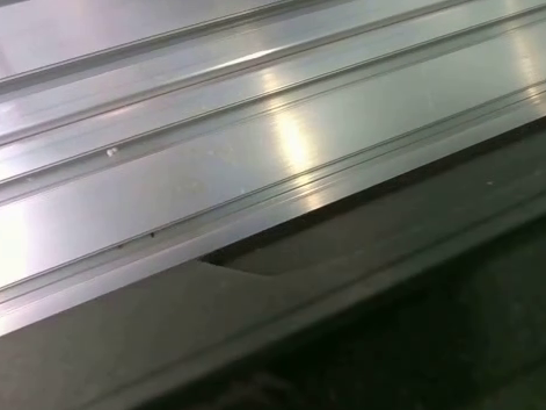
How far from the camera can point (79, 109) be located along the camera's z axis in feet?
0.62

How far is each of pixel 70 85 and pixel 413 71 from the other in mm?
162

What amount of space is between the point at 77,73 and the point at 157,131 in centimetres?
4.1

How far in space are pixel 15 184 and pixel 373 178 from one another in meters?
0.16

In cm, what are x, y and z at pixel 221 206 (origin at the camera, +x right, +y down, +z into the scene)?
(-2.2, 0.0, 20.2)

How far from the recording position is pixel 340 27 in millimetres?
222

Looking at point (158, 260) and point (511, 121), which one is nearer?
point (158, 260)

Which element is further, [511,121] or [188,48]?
[511,121]

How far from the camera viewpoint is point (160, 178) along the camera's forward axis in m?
0.20

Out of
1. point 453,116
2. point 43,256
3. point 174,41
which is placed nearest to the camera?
point 43,256

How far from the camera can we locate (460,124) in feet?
0.76

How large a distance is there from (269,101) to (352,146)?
4.5 cm

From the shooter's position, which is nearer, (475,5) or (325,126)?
(325,126)

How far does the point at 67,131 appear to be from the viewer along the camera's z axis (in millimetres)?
188

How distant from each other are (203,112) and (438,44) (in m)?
0.13

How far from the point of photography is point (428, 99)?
0.23 metres

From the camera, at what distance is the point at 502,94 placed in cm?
23.9

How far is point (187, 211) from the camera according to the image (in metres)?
0.20

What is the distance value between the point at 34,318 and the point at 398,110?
0.613 ft

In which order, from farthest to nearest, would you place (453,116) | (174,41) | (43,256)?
1. (453,116)
2. (174,41)
3. (43,256)

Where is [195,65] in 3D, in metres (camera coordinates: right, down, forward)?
(-0.035, -0.063, 0.203)

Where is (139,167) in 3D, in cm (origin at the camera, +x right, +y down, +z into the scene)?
(-5.7, -1.6, 19.4)

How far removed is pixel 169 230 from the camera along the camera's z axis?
19.7 cm
